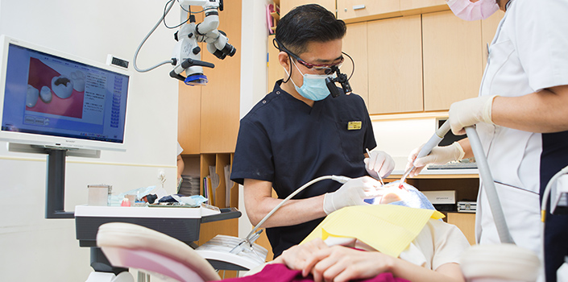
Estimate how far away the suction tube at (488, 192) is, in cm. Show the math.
Opposite edges: (469, 127), (508, 243)
Physical span ≈ 25.5 cm
Apparent span = √((508 − 469)² + (243 − 127)²) = 122 px
Focal length ≈ 380 px
Distance from the camera = focal length × physical span ÷ apparent span = 380 × 25.5 ÷ 122 = 79.4 cm
